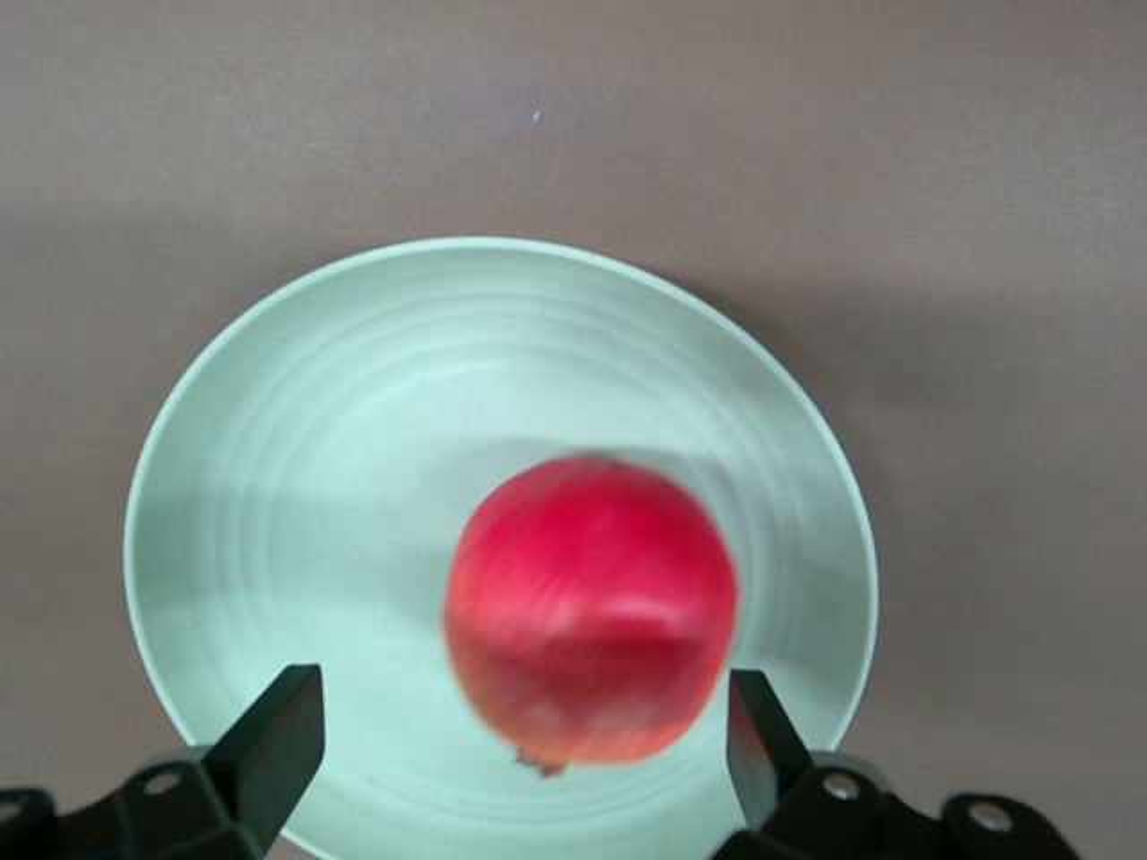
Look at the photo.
The vector from the plate at (319, 457) to the red fruit at (592, 592) has a length of 4.1 inches.
The breadth of the red fruit is about 3.1 inches.
Out of the plate and the red fruit, closest to the camera is the red fruit.
